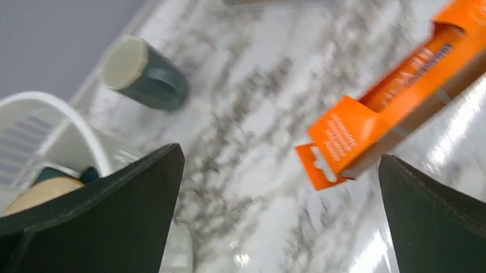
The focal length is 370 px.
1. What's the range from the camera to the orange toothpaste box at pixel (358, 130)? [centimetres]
20.5
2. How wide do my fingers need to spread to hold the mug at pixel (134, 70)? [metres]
0.076
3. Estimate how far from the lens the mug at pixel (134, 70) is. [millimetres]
502
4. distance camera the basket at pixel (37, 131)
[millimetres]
550
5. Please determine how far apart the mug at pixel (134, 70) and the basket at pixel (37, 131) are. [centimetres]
19.7
